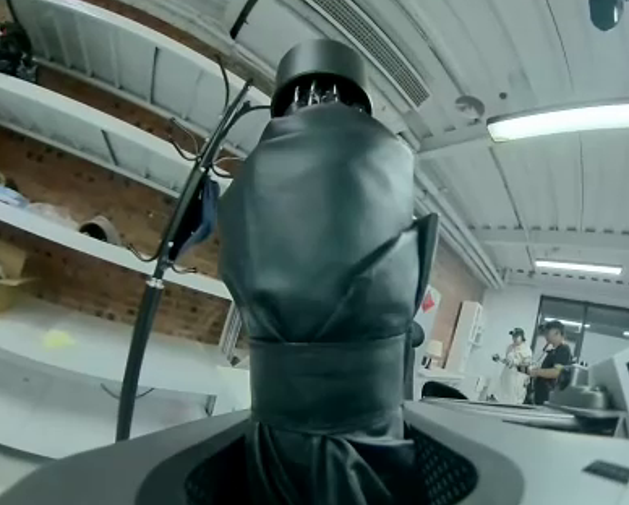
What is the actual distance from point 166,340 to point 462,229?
124.07 inches

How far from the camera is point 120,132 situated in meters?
0.717

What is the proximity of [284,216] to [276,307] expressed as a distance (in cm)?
3.1

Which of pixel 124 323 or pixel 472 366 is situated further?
pixel 472 366

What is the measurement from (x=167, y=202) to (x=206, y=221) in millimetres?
914

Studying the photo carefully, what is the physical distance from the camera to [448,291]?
11.144ft

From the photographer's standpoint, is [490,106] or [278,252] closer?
[278,252]

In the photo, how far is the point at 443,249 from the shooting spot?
10.737 ft

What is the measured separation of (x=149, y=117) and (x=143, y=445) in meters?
1.794

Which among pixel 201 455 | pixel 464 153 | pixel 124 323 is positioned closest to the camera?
pixel 201 455

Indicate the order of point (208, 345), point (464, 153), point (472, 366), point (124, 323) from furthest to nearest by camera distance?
point (472, 366), point (464, 153), point (208, 345), point (124, 323)

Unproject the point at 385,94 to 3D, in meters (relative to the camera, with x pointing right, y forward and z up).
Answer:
(0.493, 1.610, 1.148)

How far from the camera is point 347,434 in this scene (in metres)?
0.069

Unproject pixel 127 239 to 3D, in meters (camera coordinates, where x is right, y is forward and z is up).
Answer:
(-1.084, 1.244, 0.102)

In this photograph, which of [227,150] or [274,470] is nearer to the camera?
[274,470]

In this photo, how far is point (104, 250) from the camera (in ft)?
2.297

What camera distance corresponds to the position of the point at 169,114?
131.4 centimetres

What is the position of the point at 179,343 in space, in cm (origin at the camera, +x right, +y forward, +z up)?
(-79.2, 125.8, -50.8)

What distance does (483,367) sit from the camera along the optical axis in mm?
3695

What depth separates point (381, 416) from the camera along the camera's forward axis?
2.86 inches

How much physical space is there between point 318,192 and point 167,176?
4.541 ft

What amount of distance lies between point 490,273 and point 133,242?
482.4 cm

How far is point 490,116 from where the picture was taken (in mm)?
1629
